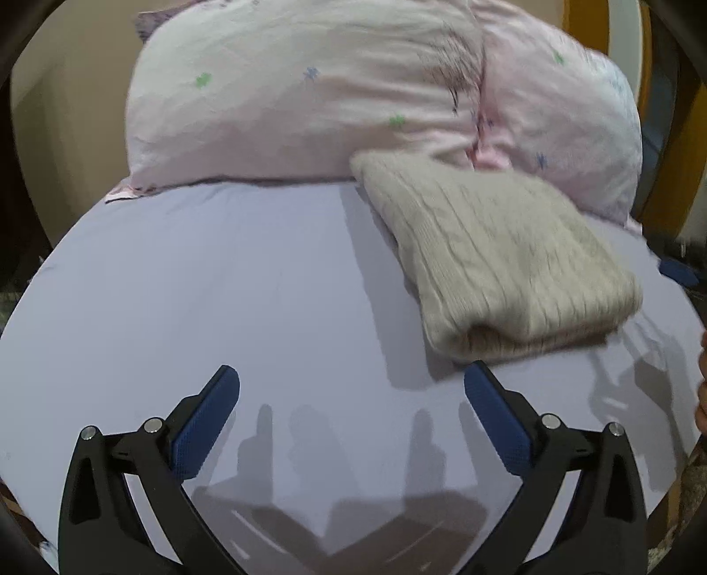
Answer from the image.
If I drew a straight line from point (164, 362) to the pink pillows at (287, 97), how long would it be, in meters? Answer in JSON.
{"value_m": 0.280}

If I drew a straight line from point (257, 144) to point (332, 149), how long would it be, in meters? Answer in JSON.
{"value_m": 0.087}

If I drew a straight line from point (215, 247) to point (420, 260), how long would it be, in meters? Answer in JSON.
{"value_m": 0.164}

